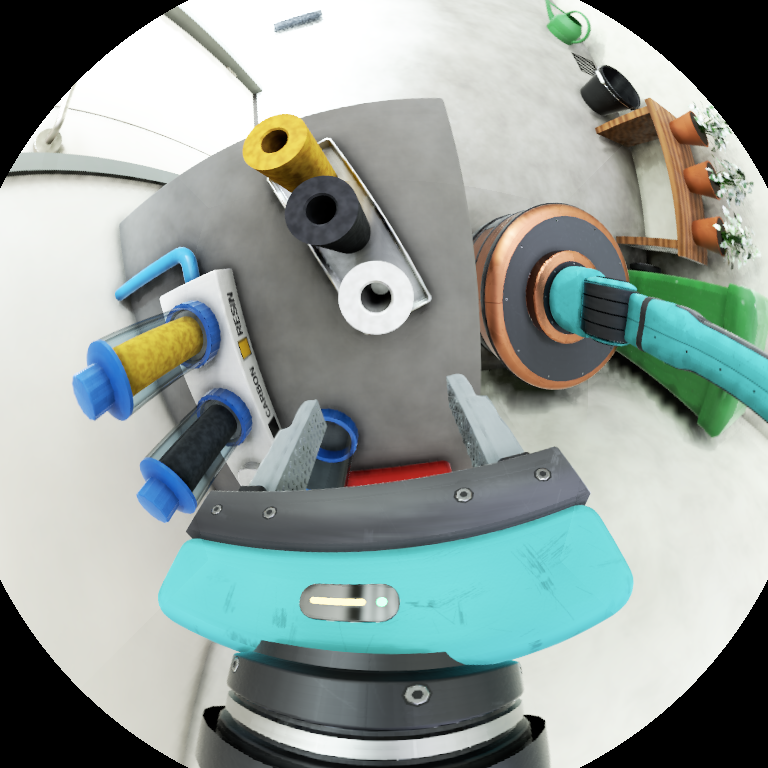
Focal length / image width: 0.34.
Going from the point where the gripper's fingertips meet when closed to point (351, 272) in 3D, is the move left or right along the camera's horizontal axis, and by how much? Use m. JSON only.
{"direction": "left", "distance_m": 0.021}

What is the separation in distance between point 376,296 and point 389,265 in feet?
0.337

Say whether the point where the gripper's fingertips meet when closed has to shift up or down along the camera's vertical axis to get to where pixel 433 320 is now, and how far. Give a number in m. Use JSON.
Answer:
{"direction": "up", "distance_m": 0.086}

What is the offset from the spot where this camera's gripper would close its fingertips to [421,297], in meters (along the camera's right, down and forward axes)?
(0.043, -0.110, 0.131)

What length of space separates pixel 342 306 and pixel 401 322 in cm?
4.1

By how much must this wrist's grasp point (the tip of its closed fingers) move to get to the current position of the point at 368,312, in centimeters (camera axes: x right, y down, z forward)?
(-1.0, -5.9, 1.8)

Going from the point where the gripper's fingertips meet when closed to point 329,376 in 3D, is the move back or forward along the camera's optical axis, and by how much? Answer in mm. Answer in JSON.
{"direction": "forward", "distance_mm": 180}

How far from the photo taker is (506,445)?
3.24 inches

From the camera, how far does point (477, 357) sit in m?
0.317

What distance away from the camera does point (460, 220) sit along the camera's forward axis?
0.245 m

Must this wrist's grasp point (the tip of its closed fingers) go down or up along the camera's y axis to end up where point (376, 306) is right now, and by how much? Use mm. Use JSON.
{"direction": "up", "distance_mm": 72}

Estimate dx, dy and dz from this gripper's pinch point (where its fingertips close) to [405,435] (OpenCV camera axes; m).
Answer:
(0.032, 0.064, 0.219)

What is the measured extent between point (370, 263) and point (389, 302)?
3.5 centimetres

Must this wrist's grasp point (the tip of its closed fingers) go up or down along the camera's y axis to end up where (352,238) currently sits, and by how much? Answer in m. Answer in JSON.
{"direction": "up", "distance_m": 0.121}

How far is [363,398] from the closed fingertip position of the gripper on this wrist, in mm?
195

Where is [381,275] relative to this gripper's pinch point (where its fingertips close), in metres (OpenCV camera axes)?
(-0.001, -0.081, 0.006)

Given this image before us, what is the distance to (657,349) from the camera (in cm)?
26.5

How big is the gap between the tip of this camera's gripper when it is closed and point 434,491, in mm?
96

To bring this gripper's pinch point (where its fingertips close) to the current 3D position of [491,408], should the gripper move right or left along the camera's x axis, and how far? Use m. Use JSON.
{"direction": "right", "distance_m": 0.047}

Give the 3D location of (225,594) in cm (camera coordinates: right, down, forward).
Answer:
(-3.4, 4.6, 3.6)
